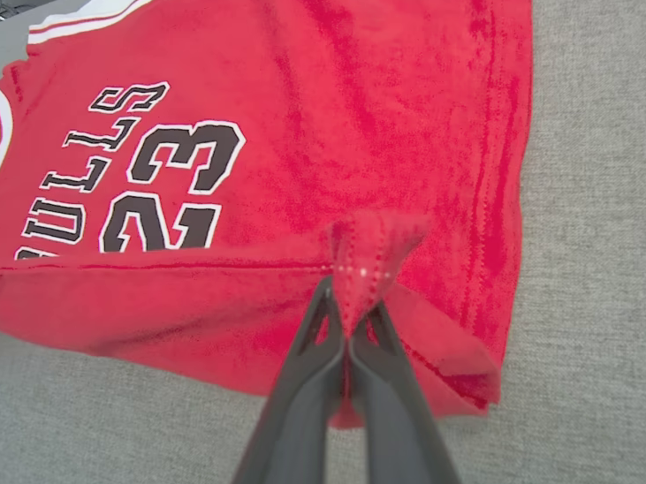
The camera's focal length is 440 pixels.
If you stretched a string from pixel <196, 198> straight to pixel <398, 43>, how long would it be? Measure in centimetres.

From pixel <196, 198> to pixel <398, 43> it is 13.3cm.

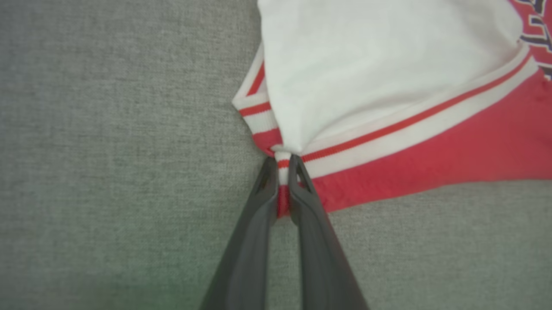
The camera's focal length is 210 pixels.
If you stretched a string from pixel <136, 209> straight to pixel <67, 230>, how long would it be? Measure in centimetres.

From pixel <136, 209> to pixel <67, 230> it is 2.9cm.

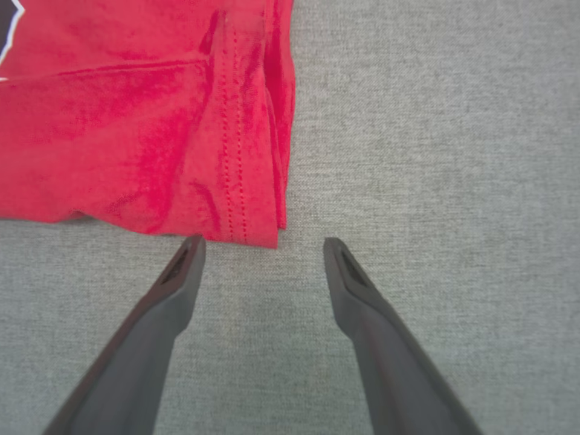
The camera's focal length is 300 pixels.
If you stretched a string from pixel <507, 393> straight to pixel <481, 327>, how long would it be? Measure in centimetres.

From pixel <507, 393> to pixel <481, 327> it is 2.9cm.

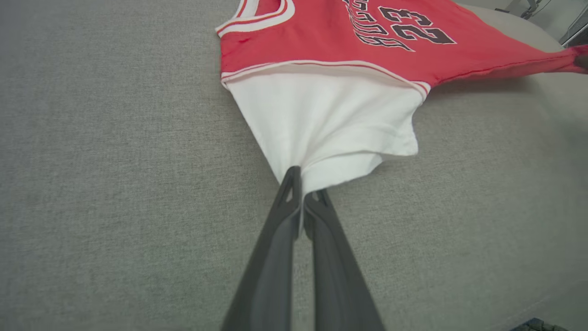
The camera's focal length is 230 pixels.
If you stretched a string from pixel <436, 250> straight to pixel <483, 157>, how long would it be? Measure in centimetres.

From pixel <436, 250> to pixel <483, 157> it is 11.1cm.

